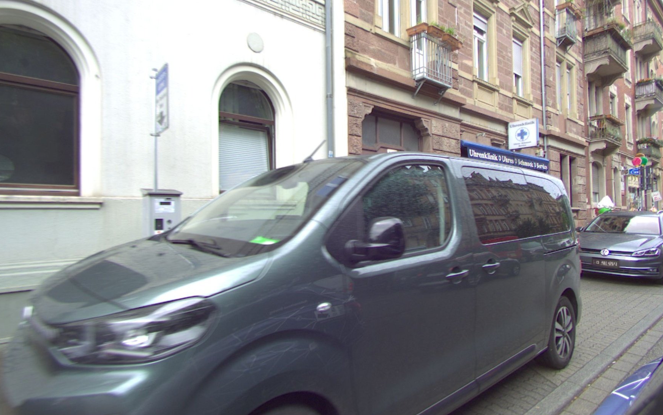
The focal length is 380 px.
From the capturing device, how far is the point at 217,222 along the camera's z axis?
119 inches

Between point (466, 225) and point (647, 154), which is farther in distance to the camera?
point (647, 154)

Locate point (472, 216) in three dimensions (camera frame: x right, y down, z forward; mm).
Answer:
(984, 59, 2651)

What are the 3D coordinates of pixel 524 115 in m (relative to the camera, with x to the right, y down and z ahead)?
(6.38, -2.92, 12.61)

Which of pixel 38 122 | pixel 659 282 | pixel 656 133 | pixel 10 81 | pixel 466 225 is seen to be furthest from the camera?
pixel 656 133

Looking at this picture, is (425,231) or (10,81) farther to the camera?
(10,81)

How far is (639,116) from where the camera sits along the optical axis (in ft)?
76.4

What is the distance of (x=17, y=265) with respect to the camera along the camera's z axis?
13.1 feet

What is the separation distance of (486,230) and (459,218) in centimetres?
29

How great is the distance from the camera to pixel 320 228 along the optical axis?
12.5ft

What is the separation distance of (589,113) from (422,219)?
18623 millimetres

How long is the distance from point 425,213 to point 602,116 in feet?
60.0

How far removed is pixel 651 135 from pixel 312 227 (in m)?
27.2

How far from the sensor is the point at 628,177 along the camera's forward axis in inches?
833

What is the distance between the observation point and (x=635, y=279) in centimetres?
814

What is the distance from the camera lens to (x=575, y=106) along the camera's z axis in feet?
51.8

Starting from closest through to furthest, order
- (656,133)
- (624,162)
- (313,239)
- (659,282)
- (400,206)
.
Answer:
1. (400,206)
2. (313,239)
3. (659,282)
4. (624,162)
5. (656,133)

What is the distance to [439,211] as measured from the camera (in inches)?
105

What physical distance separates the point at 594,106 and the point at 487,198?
19.6 metres

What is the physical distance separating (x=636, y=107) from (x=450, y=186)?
2711cm

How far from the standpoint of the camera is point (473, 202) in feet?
8.66

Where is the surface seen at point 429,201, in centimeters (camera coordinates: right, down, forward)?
(62, -4, 240)

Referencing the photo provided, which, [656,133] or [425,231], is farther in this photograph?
[656,133]
